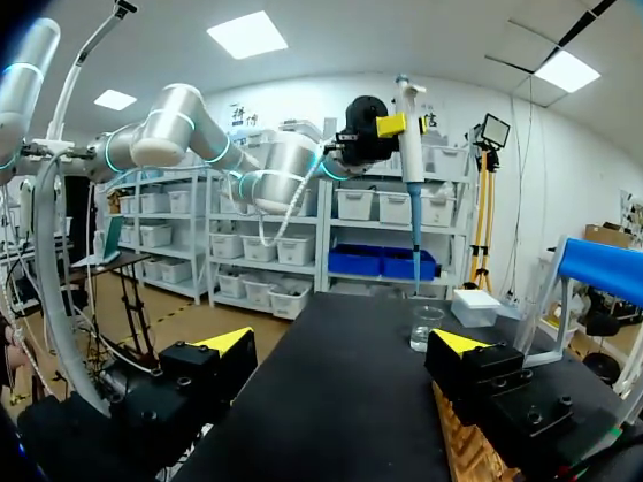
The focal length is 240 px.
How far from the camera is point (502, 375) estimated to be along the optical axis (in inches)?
2.21

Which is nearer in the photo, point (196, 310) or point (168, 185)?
point (196, 310)

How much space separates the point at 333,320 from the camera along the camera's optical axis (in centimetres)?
59.9

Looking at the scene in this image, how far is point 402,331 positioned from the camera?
0.531 meters

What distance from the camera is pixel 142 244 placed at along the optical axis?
260.3cm

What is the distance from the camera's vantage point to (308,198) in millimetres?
2054

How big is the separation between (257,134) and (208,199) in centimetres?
78.4

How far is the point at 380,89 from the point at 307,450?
281.3 centimetres

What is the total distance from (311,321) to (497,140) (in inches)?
71.10

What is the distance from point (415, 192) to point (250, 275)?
229.0 centimetres

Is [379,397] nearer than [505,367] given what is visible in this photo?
No

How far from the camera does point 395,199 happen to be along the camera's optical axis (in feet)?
5.600

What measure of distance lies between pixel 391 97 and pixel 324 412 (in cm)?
269.7

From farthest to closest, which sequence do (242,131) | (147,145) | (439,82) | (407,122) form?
(242,131)
(439,82)
(147,145)
(407,122)

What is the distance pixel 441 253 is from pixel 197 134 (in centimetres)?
229.8

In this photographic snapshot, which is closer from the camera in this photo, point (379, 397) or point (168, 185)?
point (379, 397)

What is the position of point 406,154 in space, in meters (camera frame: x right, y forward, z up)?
(0.100, 0.265, 0.104)

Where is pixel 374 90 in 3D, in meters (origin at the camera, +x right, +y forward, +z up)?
(0.533, 2.212, 1.633)

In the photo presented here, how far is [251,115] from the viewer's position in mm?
2563

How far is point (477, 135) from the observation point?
1.385m

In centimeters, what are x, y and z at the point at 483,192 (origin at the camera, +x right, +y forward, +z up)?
(119.2, 148.4, 37.0)

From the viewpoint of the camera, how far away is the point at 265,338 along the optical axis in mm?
1802

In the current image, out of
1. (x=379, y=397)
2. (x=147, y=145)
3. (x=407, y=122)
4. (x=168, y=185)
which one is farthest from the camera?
(x=168, y=185)
